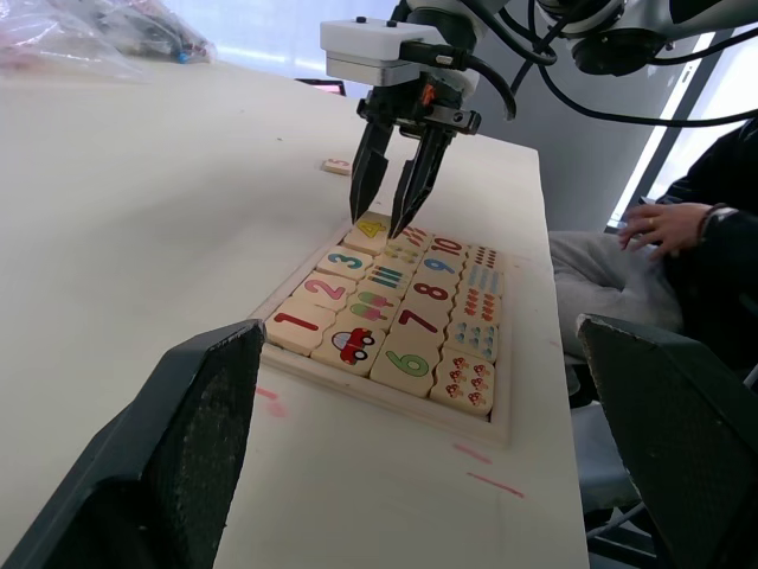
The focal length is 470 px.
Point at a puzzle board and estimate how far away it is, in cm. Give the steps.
Location: (398, 323)
Edges: (292, 275), (509, 353)
Apparent span = √((509 − 292)² + (353 − 275)²) = 231 px
Actual span ≈ 12.8 cm
Distance from the camera = focal length × actual span ÷ apparent span = 470 × 12.8 ÷ 231 = 26.0 cm
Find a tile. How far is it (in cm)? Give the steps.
Location: (299, 323)
Edges: (272, 314), (322, 335)
Apparent span = √((322 − 272)² + (335 − 314)²) = 54 px
Actual span ≈ 2.8 cm
Distance from the camera = focal length × actual span ÷ apparent span = 470 × 2.8 ÷ 54 = 24.4 cm
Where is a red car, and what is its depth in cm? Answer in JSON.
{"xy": [351, 343], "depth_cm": 22.3}
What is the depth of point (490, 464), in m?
0.184
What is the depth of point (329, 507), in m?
0.151
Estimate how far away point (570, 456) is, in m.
0.198
